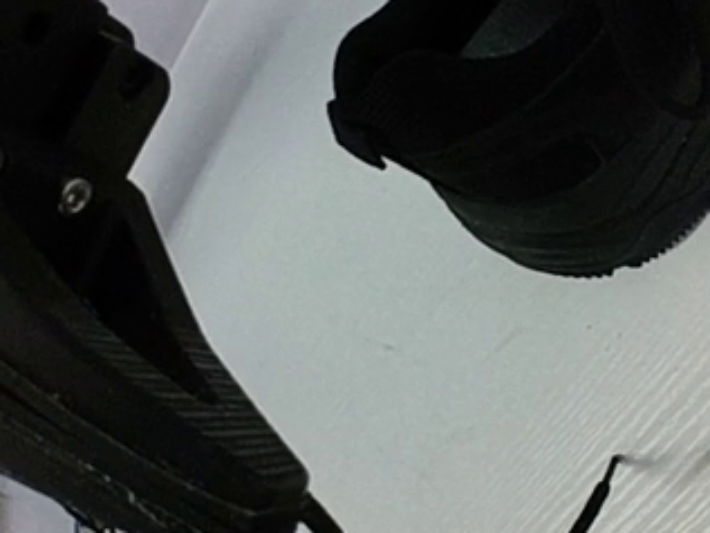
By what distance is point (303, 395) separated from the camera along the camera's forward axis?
1.254ft

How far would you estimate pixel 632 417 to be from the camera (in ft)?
0.785

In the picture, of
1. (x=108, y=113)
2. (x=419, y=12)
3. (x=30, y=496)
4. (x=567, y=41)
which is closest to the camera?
(x=108, y=113)

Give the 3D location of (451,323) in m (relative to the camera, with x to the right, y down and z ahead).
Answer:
(0.039, 0.023, 0.311)

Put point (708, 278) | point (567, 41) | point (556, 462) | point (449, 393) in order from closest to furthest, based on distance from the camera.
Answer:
point (567, 41) < point (708, 278) < point (556, 462) < point (449, 393)

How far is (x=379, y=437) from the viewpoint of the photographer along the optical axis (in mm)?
335

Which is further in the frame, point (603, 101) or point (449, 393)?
point (449, 393)

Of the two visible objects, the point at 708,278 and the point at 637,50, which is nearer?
the point at 637,50

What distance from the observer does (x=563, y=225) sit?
0.717ft

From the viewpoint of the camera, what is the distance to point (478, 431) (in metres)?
0.291

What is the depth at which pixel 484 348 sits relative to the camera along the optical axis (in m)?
0.295

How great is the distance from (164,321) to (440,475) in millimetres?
213

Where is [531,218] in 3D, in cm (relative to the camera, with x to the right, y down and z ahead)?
(5.1, -1.4, 21.8)

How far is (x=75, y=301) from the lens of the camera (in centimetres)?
9.1

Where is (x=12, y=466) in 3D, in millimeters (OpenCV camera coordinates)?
(-42, 24, 86)

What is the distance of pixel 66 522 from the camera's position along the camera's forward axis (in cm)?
60.6

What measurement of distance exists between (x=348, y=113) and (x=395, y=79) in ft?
0.050

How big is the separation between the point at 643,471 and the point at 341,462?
158 mm

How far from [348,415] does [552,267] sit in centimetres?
14.8

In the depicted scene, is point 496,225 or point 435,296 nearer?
point 496,225

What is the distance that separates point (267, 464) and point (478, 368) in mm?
215

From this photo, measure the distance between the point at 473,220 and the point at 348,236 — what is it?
0.147m

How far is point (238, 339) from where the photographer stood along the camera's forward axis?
0.441m
